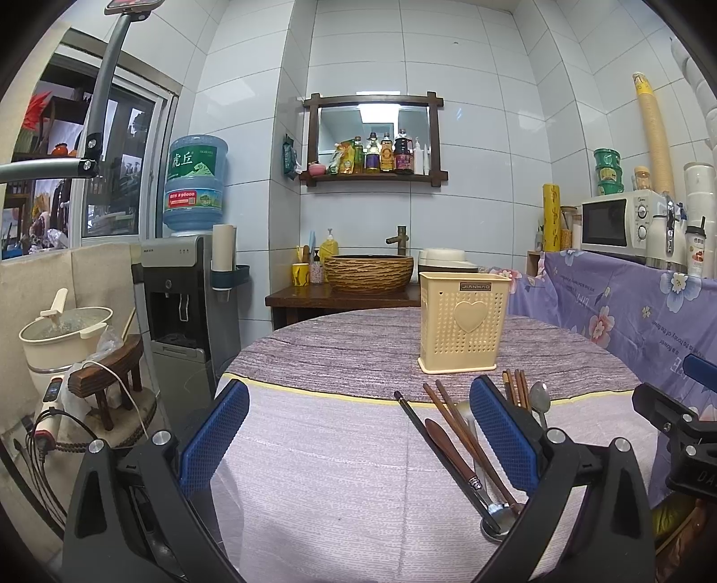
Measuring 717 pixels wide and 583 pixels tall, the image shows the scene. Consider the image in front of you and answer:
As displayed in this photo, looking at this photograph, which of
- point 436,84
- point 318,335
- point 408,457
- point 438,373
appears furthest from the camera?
point 436,84

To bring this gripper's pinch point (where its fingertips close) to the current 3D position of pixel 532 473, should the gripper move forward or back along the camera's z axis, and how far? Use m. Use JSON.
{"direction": "back", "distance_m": 0.076}

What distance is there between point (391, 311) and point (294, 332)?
1.030 ft

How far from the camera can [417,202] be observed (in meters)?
1.35

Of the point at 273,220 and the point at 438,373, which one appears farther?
the point at 273,220

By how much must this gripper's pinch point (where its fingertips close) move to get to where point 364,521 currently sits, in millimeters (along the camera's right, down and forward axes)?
(5, 136, 32)

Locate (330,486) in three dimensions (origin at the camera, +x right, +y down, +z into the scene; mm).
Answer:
(-26, 163, 201)

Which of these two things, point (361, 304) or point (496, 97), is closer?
point (361, 304)

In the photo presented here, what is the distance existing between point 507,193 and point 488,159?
21.6cm

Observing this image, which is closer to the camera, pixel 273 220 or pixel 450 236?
pixel 273 220

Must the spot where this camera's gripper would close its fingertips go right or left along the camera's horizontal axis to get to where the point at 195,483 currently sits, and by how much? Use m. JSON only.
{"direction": "left", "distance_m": 0.048}

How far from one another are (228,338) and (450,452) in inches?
40.60

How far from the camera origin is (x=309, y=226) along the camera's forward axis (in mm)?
1429

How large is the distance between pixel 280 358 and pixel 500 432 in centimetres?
43.5

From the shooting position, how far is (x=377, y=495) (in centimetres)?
19.0

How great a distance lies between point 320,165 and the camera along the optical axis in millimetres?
1263

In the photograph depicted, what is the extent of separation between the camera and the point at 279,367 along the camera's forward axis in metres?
0.44

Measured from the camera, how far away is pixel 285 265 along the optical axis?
124.2cm

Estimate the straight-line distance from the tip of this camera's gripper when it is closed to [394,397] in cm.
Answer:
24.9

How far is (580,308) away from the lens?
2.690 feet

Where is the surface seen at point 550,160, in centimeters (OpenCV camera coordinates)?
(114.7, -84.3, 119.6)

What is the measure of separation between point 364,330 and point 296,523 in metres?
0.49

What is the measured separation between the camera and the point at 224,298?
927mm

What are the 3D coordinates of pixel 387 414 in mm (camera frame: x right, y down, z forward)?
(35, 138, 316)

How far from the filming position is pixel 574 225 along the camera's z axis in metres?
0.98

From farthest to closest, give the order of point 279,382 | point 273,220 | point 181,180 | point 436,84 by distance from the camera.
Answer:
point 436,84, point 273,220, point 181,180, point 279,382

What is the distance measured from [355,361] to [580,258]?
40.54 inches
